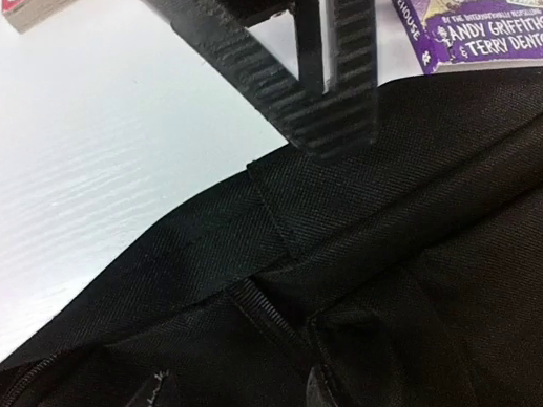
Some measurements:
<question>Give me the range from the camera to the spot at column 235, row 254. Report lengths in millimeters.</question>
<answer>Approximately 118 mm</answer>
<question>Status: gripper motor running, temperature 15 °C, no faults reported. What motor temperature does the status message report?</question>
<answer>15 °C</answer>
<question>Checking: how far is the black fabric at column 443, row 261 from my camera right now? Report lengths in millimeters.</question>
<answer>Approximately 128 mm</answer>
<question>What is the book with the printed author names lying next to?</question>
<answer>It is lying next to the black fabric item.</answer>
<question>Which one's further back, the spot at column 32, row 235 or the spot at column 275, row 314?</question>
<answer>The spot at column 32, row 235</answer>
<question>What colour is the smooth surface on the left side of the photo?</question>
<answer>White</answer>
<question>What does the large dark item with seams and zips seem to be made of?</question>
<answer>Woven fabric</answer>
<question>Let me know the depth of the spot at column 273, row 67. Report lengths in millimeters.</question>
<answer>Approximately 67 mm</answer>
